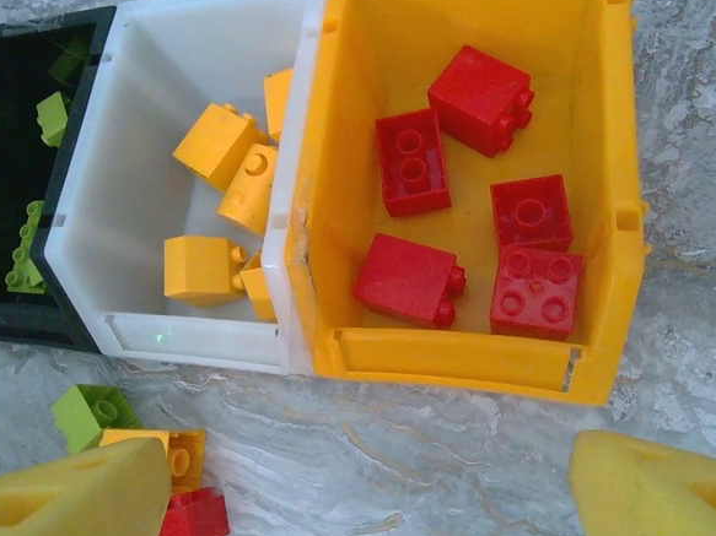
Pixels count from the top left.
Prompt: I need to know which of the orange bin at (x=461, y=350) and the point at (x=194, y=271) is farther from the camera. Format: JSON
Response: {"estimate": "point at (x=194, y=271)"}

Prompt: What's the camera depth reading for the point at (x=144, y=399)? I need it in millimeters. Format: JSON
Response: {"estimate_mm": 273}

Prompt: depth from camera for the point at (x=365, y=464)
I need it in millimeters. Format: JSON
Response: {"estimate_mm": 228}

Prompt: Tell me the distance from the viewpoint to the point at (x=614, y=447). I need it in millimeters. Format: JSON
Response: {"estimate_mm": 80}

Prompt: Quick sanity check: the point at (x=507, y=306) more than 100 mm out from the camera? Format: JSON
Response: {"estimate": true}

